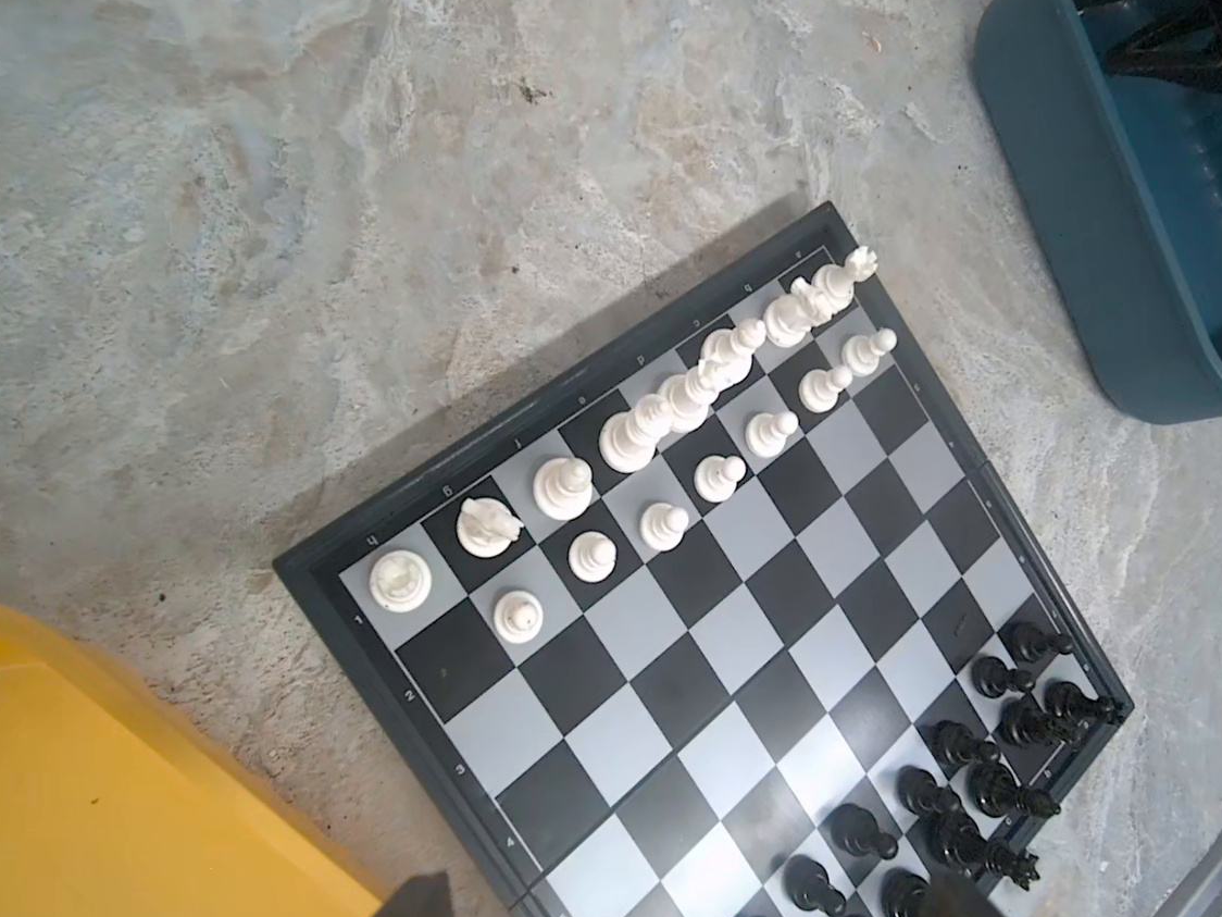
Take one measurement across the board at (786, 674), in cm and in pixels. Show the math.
Actual size ~ 24.8 cm
Endpoints: (484, 870), (1023, 522)
Size in the image = sqrt((1023 - 484)**2 + (870 - 522)**2) = 642 px
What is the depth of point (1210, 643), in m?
0.380
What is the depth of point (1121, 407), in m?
0.377
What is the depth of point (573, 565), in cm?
24.8
